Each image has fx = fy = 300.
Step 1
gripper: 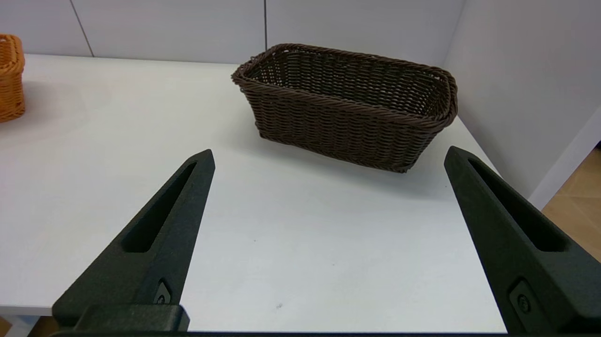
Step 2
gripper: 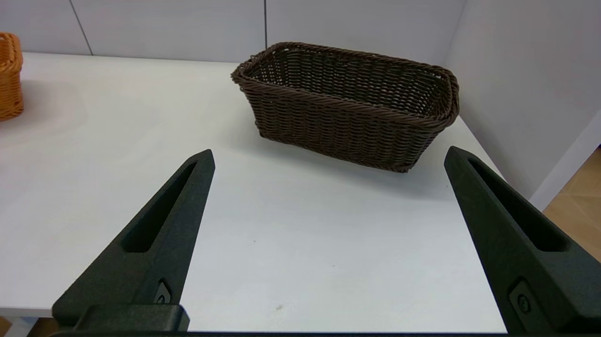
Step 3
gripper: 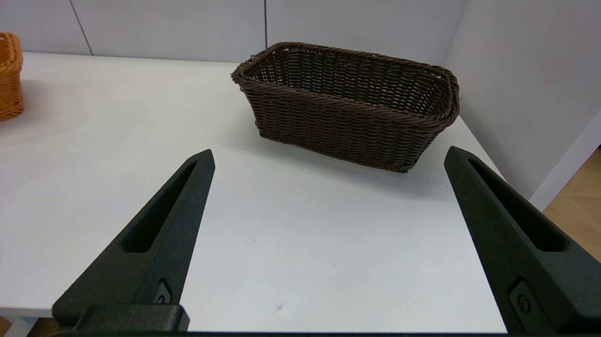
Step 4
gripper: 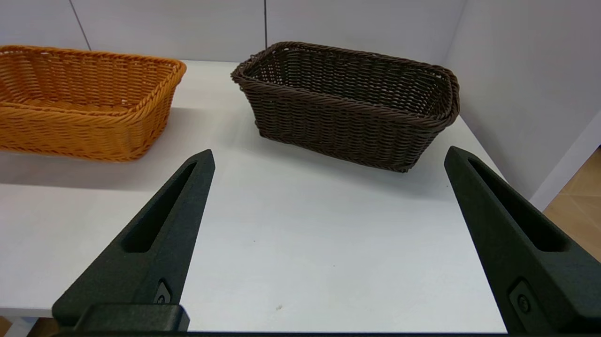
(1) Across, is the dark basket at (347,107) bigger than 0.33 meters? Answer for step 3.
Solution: nope
